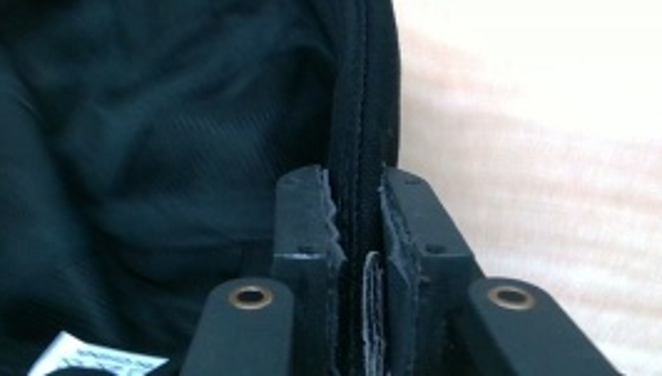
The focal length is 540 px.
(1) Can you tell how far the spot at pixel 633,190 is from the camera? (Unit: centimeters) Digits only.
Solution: 18.6
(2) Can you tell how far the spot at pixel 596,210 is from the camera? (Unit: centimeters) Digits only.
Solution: 18.1
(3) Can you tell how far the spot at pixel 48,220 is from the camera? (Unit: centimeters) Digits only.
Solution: 15.7
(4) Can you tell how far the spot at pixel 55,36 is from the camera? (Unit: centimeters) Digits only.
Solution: 20.1
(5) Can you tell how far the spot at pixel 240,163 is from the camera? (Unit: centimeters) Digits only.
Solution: 17.1
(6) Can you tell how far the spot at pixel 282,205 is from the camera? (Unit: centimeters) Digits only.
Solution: 9.3
